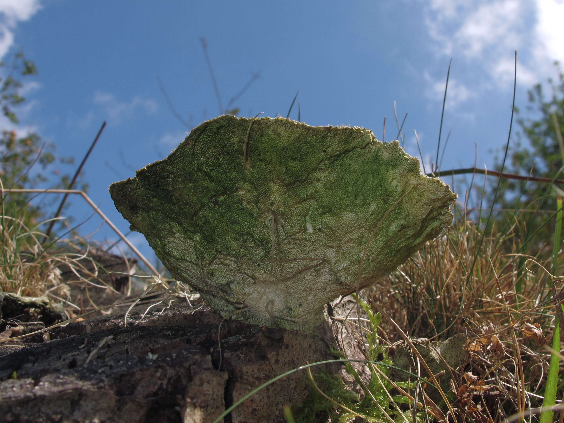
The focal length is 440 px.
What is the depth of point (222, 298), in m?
0.11
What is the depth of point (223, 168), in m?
0.09
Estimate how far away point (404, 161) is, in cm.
8.7
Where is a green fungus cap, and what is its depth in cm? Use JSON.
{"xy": [281, 214], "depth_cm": 9.3}
